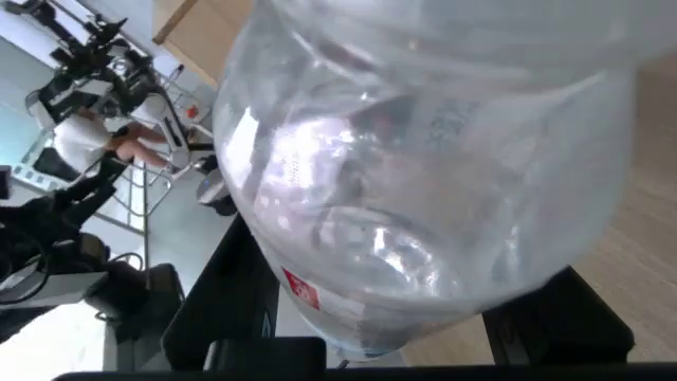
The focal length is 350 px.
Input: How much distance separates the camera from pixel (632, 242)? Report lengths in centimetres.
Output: 29.0
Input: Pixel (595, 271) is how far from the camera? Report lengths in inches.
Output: 11.6
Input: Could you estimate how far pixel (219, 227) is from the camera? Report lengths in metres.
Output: 2.125
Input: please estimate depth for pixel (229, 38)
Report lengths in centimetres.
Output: 77.9
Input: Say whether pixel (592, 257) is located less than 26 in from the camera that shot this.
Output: Yes.
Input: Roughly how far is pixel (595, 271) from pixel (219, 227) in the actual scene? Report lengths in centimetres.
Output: 206.6
